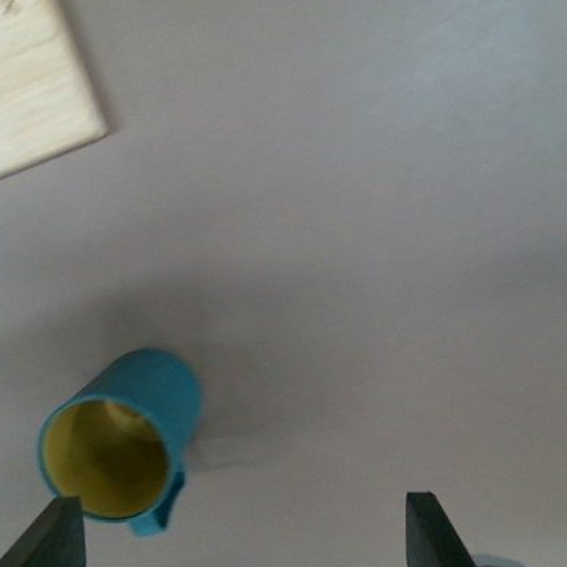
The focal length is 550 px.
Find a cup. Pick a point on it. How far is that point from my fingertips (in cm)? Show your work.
Where the fingertips would meet: pixel (245, 504), depth ≈ 16.4 cm
Cup: pixel (110, 447), depth ≈ 37.5 cm
Forward = object depth − fingertip depth = 37.5 − 16.4 = 21.1 cm
Right of the fingertips ≈ -10.7 cm
Down from the fingertips ≈ 3.8 cm
Distance = √(forward² + right² + down²) = √(21.1² + (-10.7)² + 3.8²) = 24.0 cm
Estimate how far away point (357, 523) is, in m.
0.41
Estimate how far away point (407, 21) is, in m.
0.34
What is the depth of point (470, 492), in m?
0.40
